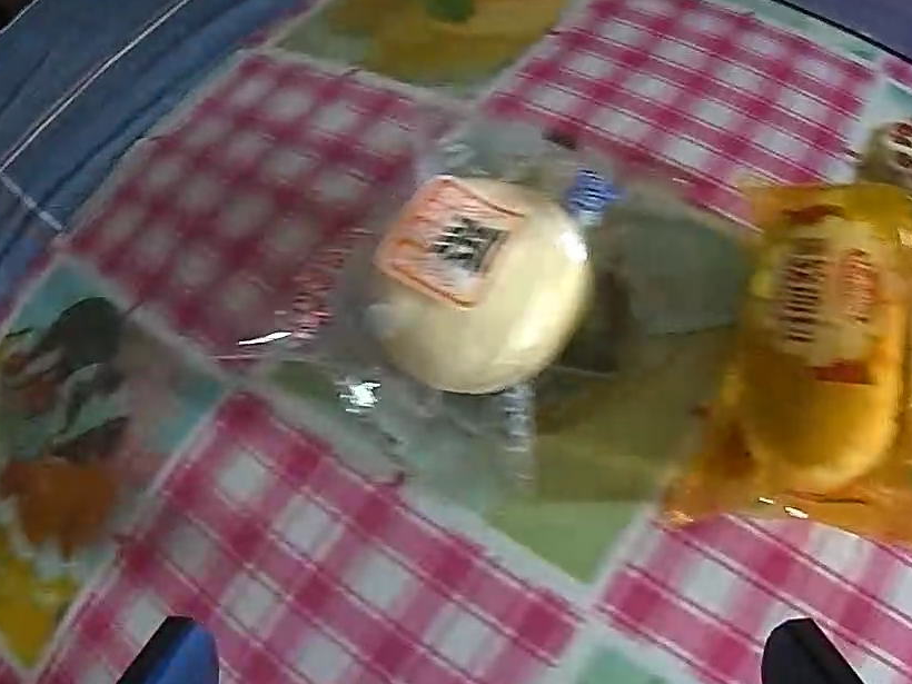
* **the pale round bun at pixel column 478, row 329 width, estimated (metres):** 0.054
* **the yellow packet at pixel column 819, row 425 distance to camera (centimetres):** 13.9
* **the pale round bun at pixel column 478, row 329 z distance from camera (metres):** 0.159
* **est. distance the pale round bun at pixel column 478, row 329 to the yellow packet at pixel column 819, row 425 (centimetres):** 8.1
